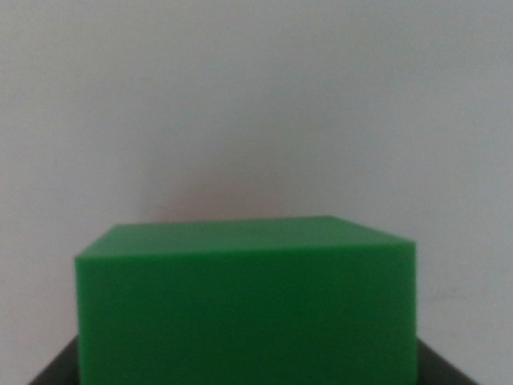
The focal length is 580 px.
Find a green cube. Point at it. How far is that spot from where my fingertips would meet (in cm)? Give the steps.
Where the fingertips would meet: at (250, 368), depth ≈ 11.9 cm
Green cube: at (246, 331), depth ≈ 10.4 cm
Forward = object depth − fingertip depth = 10.4 − 11.9 = -1.5 cm
Right of the fingertips ≈ -0.1 cm
Down from the fingertips ≈ -1.0 cm
Total distance = √(forward² + right² + down²) = √((-1.5)² + (-0.1)² + (-1.0)²) = 1.8 cm
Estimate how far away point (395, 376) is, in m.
0.10
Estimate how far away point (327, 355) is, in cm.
10.5
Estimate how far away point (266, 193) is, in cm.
19.0
